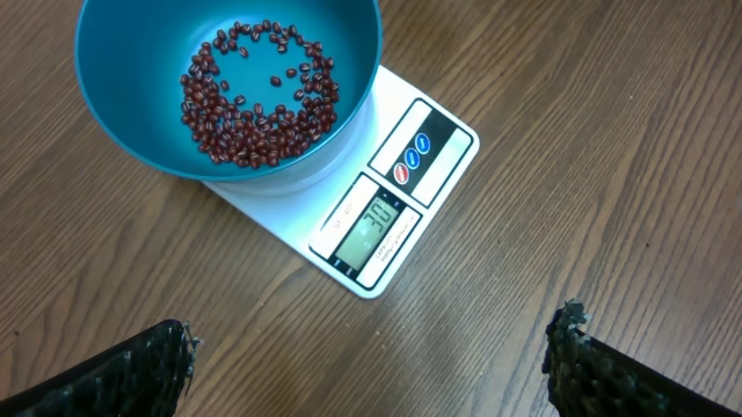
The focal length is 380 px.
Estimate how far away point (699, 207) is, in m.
0.298
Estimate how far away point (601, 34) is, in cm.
32.6
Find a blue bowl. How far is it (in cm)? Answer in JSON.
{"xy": [140, 36], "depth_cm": 23.7}
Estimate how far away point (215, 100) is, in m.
0.260
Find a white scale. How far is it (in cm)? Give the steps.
Pixel: (351, 203)
Endpoints: (289, 244), (406, 82)
Size in pixels = sqrt((406 - 289)**2 + (244 - 82)**2) = 200 px
Real size ~ 15.1 cm
Depth = focal length * real size / size in pixels = 380 * 15.1 / 200 = 28.7 cm
